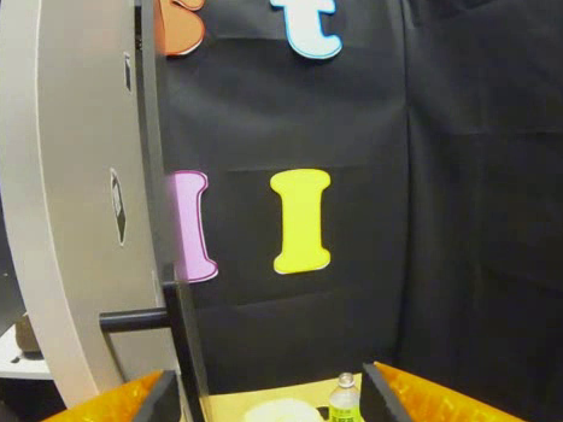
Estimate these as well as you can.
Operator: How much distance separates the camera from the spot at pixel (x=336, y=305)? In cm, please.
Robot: ~111.0 centimetres
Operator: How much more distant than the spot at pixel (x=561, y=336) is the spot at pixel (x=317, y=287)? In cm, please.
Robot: ~44.9 centimetres
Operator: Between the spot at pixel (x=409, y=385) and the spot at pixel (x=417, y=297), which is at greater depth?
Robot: The spot at pixel (x=417, y=297)
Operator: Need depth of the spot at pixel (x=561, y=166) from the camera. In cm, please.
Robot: ~64.3 centimetres
